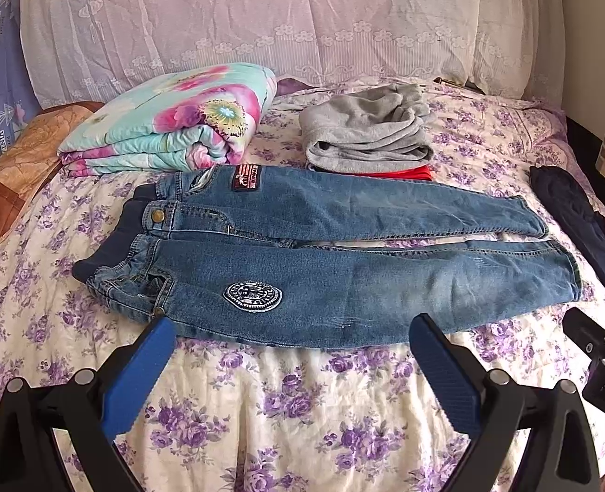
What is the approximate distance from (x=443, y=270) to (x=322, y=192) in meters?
0.198

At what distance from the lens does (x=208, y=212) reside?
332 millimetres

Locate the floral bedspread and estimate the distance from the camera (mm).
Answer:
(294,421), 203 mm

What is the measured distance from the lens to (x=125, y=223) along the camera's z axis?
315mm

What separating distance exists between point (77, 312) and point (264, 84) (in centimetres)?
62.5

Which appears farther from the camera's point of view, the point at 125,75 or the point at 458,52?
the point at 125,75

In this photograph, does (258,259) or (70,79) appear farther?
(70,79)

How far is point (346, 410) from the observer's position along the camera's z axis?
0.691 ft

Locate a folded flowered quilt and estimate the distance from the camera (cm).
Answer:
(173, 119), 41.7 cm

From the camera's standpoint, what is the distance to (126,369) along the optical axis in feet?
0.226

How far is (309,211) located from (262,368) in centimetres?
19.3

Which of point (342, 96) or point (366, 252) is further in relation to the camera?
point (342, 96)

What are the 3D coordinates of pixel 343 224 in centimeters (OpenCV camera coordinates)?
(5.0, -2.6, 34.8)

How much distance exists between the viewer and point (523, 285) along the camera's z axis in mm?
282

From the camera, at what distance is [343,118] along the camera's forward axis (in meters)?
0.458

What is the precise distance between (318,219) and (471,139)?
553mm

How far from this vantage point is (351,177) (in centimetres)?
43.2

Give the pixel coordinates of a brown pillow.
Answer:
(6, 170)

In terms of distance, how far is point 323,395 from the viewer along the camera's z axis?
0.220m

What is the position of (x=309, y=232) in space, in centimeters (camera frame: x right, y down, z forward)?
(0.8, -1.5, 33.1)
